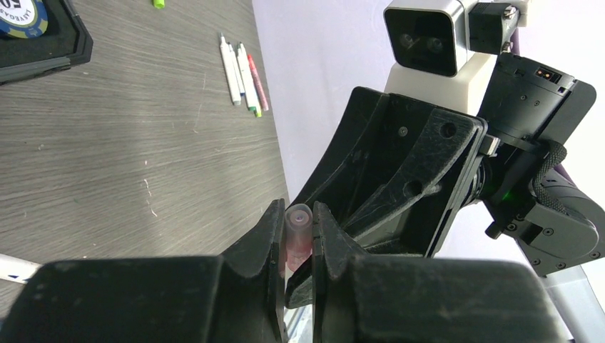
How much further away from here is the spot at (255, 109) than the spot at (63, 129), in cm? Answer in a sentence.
Taking the spot at (63, 129) as the reference, the spot at (255, 109) is farther away by 32.5 cm.
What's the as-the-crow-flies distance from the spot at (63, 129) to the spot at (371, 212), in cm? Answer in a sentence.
As the crow flies, the spot at (63, 129) to the spot at (371, 212) is 23.4 cm.
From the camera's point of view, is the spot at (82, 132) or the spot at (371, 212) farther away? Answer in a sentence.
Out of the spot at (371, 212) and the spot at (82, 132), the one further from the camera is the spot at (82, 132).
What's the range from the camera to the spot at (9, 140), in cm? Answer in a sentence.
Relative to the camera, the spot at (9, 140) sits at a depth of 19.7 cm.
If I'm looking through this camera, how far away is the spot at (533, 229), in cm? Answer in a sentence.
Looking through the camera, the spot at (533, 229) is about 21.5 cm away.
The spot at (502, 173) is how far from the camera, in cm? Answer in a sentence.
Looking through the camera, the spot at (502, 173) is about 22.7 cm away.
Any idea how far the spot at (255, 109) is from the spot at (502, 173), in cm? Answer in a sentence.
The distance separating the spot at (255, 109) and the spot at (502, 173) is roughly 41.9 cm.
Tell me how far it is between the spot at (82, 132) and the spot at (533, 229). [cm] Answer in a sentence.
The direct distance between the spot at (82, 132) and the spot at (533, 229) works out to 34.8 cm.
